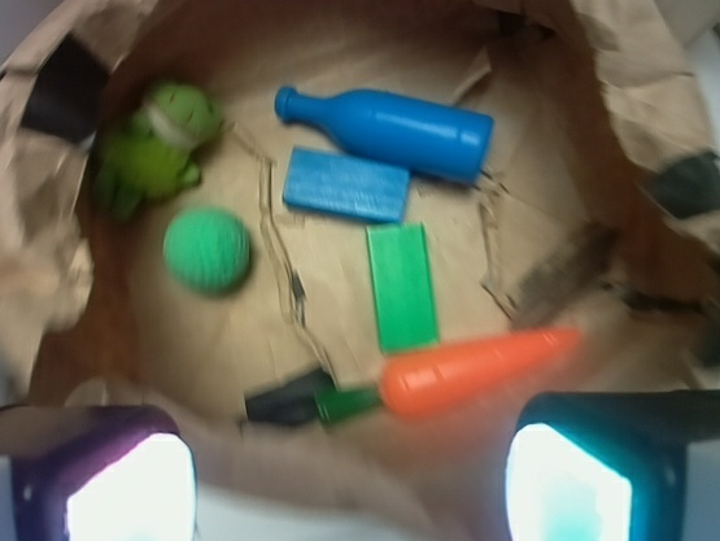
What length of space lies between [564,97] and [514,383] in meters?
0.146

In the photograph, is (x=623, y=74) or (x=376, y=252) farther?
(x=376, y=252)

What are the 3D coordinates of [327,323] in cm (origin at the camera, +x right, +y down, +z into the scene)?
(-1.7, 2.7, 22.1)

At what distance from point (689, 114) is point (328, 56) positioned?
17.2 cm

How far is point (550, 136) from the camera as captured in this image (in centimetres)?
22.7

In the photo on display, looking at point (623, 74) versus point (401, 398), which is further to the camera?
point (401, 398)

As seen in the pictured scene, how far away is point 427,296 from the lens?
21.4cm

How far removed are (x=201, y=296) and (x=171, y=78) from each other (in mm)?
111

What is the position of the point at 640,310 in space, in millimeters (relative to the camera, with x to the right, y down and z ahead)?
(125, 18, 191)

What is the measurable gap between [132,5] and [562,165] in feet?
0.698

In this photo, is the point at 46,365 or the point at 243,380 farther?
the point at 243,380

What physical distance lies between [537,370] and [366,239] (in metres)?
0.104

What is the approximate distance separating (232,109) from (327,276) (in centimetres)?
10.7

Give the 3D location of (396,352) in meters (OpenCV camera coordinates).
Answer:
(0.018, 0.040, 0.211)

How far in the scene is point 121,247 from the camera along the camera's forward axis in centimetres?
22.0

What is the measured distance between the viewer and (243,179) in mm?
232

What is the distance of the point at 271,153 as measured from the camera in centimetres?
23.3

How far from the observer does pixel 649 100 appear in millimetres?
133

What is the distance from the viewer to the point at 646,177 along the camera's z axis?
5.25 inches

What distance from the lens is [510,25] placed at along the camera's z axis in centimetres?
22.5

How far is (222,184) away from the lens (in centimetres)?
23.2
